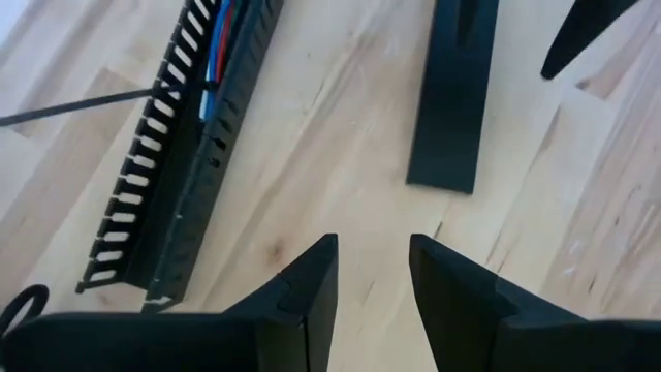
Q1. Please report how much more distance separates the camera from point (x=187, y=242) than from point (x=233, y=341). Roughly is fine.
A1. Just about 19cm.

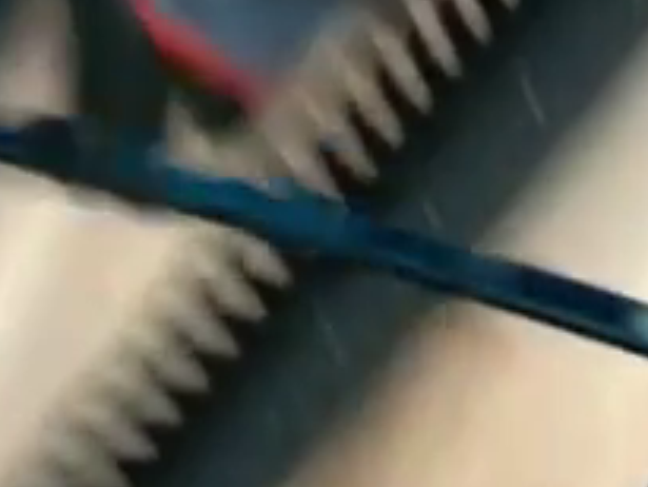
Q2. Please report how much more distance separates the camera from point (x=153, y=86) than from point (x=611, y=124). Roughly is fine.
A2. Just about 6cm.

